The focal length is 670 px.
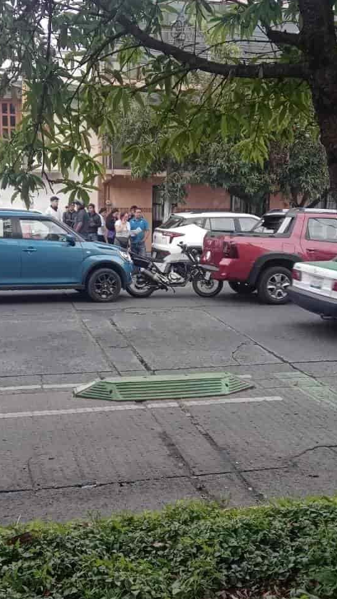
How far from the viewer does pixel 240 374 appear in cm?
838

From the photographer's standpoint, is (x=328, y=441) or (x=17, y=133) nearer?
(x=17, y=133)

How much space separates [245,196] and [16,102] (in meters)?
23.9

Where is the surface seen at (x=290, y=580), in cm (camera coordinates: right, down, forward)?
(59, 135, 326)

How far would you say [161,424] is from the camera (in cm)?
647

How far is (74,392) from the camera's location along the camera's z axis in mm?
7439

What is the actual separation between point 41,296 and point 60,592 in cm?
1121

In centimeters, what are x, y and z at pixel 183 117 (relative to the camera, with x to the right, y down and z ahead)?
(9, -112, 412)

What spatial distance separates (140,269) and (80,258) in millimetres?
1408

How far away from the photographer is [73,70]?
406 centimetres

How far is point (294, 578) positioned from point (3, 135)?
10.5 feet

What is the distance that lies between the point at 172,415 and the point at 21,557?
3.41 meters

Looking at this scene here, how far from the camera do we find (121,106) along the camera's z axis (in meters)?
4.74

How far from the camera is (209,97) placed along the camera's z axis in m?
4.19

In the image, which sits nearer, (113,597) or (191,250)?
(113,597)

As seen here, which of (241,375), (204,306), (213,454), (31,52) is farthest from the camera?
(204,306)

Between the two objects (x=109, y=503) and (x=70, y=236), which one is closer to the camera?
(x=109, y=503)

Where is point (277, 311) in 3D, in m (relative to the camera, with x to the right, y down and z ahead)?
(2.05, 0.23, 12.71)

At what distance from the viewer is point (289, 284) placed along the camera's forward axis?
1351 cm

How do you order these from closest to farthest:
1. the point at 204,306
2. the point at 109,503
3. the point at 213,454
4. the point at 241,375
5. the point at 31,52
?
the point at 31,52
the point at 109,503
the point at 213,454
the point at 241,375
the point at 204,306

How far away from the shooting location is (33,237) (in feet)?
42.7

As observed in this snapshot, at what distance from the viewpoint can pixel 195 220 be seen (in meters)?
17.3

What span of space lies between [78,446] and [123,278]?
785cm
